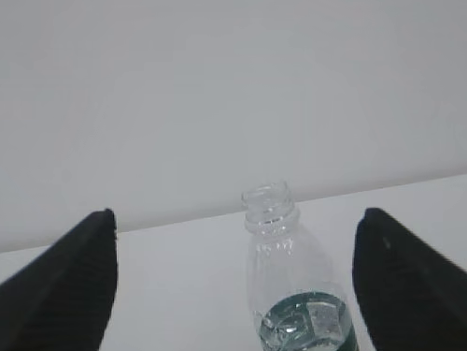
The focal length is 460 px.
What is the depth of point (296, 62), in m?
0.503
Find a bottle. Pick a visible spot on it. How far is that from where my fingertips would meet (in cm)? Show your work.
Where the fingertips would meet: at (231, 225), depth ≈ 12.1 cm
Bottle: at (299, 309), depth ≈ 26.8 cm
Ahead = object depth − fingertip depth = 26.8 − 12.1 = 14.7 cm
Right of the fingertips ≈ 3.8 cm
Down from the fingertips ≈ 7.9 cm
Total distance = √(ahead² + right² + down²) = √(14.7² + 3.8² + 7.9²) = 17.1 cm
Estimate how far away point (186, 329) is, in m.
0.425
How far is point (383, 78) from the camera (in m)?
0.501
